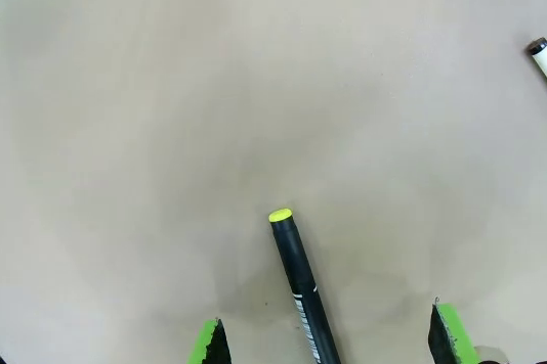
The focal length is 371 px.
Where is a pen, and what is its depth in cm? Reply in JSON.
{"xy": [301, 286], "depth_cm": 14.7}
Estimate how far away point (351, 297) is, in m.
0.16
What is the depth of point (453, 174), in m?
0.14
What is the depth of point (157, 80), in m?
0.14
